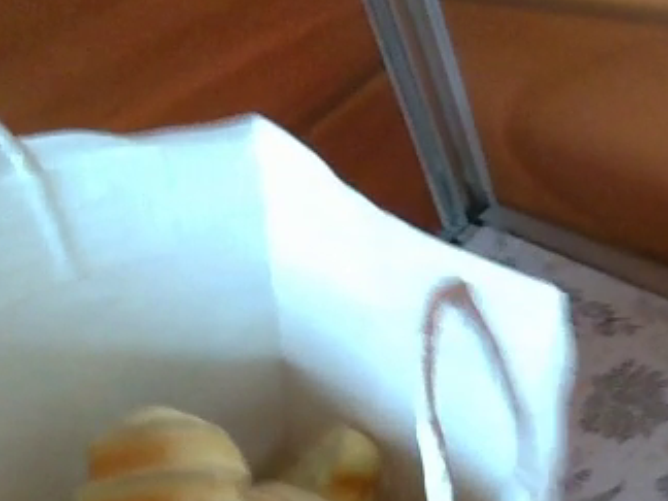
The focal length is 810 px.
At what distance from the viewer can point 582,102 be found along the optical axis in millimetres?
537

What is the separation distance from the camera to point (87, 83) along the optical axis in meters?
0.507

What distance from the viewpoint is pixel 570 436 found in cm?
46.7

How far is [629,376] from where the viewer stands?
1.581 feet

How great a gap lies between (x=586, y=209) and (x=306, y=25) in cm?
24.4

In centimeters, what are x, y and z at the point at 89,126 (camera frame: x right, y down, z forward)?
(-14.4, -7.3, 51.5)

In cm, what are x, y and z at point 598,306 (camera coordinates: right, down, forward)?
(18.2, 3.8, 53.6)

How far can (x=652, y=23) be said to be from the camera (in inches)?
17.84

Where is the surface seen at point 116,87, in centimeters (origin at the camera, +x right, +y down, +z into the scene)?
(-12.9, -9.7, 51.8)

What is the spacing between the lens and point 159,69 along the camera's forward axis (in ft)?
1.738

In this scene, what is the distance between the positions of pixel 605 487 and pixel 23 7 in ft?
1.369

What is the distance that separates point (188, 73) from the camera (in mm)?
541

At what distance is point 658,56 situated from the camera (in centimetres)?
46.3

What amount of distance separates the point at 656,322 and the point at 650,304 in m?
0.018

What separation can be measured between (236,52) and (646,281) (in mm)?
318

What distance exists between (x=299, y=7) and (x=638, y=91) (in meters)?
0.235

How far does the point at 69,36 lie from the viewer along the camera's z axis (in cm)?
49.4

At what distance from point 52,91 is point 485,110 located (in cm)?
30.6
